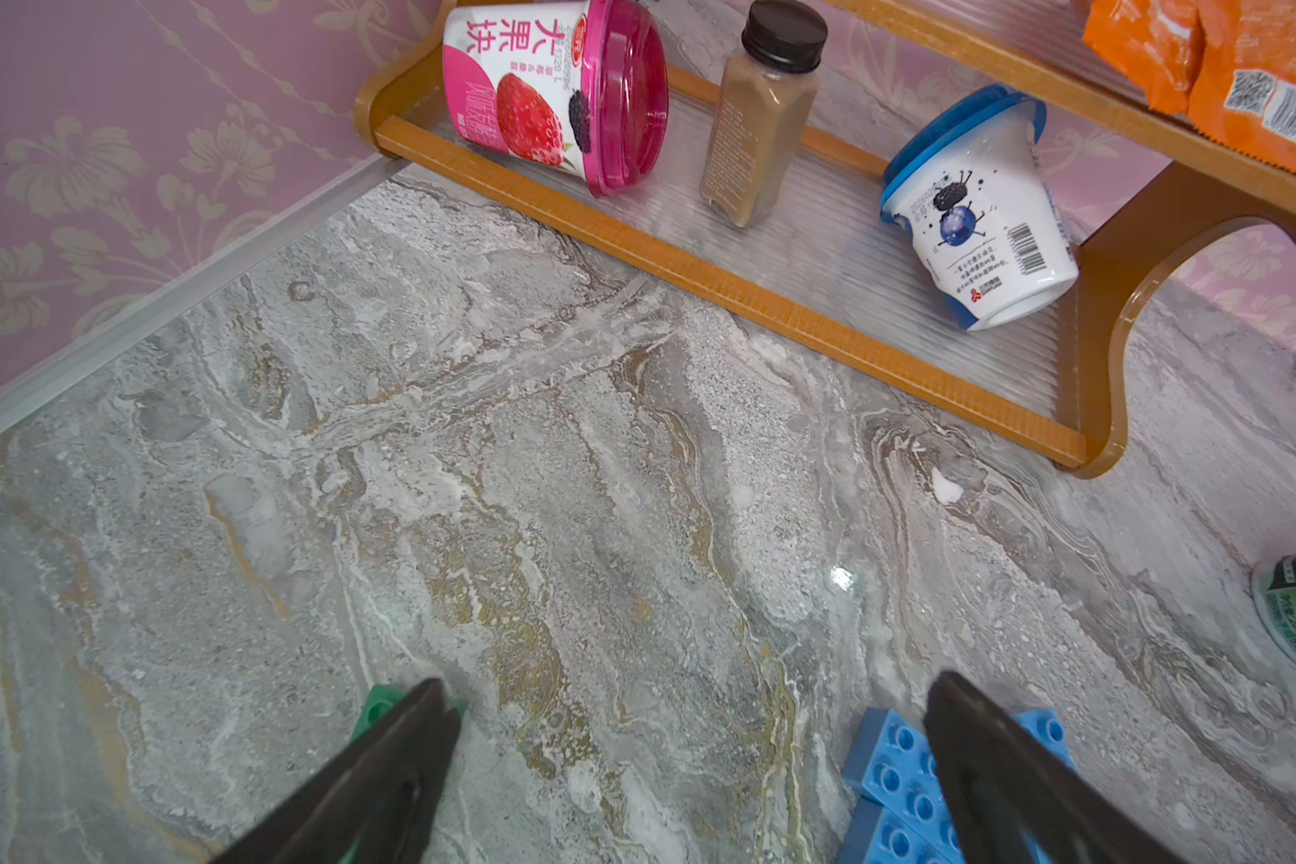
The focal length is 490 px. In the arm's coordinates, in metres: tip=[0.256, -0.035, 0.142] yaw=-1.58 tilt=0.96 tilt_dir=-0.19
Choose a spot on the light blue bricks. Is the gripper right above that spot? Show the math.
Light blue bricks: pixel (891, 777)
Going straight down, the gripper lands at: (619, 690)
Error right in the picture ≈ 0.110 m
Error up in the picture ≈ -0.030 m
Picture right, in the arm's axes = (cos(yaw), sin(yaw)) = (cos(-1.58), sin(-1.58)) = (-0.009, -1.000)
Picture up, in the arm's axes = (-sin(yaw), cos(yaw)) = (1.000, -0.009)
Move = error right · picture right + error up · picture up = 0.110 · (-0.009, -1.000) + (-0.030) · (1.000, -0.009) = (-0.031, -0.110) m
Goal = tip + move = (0.256, -0.035) + (-0.031, -0.110) = (0.225, -0.145) m
Length of the move = √((-0.031)² + (-0.110)²) = 0.114 m
Lined up (within 0.02 m)? 0.114 ≥ 0.02, so no
